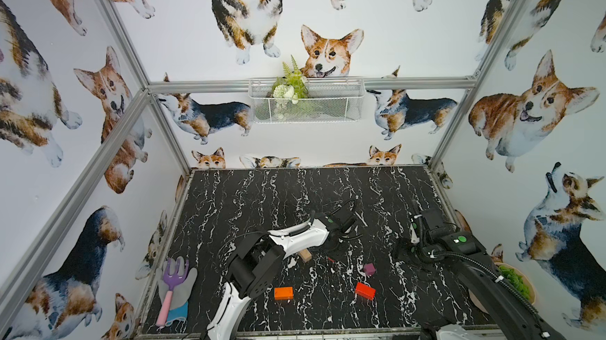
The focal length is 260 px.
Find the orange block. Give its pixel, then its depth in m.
(281, 293), 0.851 m
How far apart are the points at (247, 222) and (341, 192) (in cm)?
42.8
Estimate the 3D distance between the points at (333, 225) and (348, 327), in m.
0.35
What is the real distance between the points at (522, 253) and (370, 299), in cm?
48.5
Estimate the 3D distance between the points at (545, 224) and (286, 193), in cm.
85.9
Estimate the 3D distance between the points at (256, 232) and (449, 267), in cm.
41.0
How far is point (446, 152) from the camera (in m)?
1.18
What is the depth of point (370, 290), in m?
0.85
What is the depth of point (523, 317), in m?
0.43
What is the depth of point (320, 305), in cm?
84.3
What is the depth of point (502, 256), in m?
0.88
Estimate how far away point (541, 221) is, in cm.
73.5
